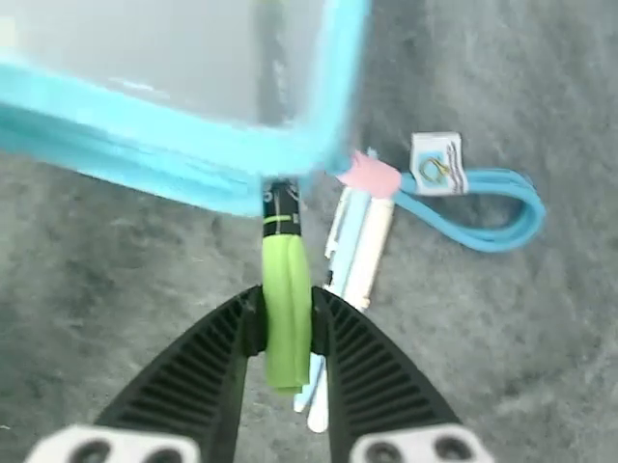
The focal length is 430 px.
Operator: Estimate how far from the lens point (109, 378) is. In inches, please. No need to be exact. Just the number.
Robot: 9
Operator: How far into the scene is point (91, 234), counting from the camera? In inches, please. No need to be exact. Just the number.
Robot: 9
Operator: How far off is point (103, 306) from point (486, 440)? In inches, please. No need to be exact. Just the number.
Robot: 9
